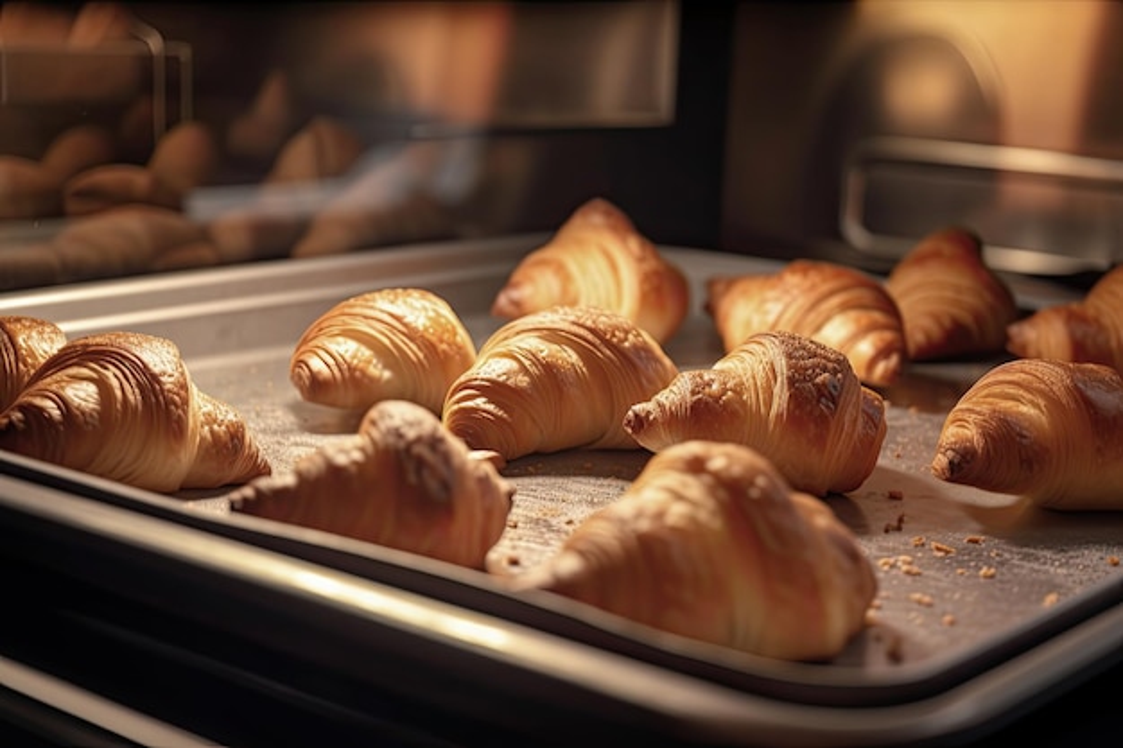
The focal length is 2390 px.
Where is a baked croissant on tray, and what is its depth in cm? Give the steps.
Location: (718, 556)
Endpoints: (510, 578), (876, 582)
Size in pixels = √((876 - 510)² + (582 - 578)²) = 366 px
Real size ≈ 12.5 cm
Distance = focal length × real size / size in pixels = 2390 × 12.5 / 366 = 81.6 cm
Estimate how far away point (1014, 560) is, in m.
0.970
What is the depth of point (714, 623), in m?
0.811
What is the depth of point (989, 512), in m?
1.047
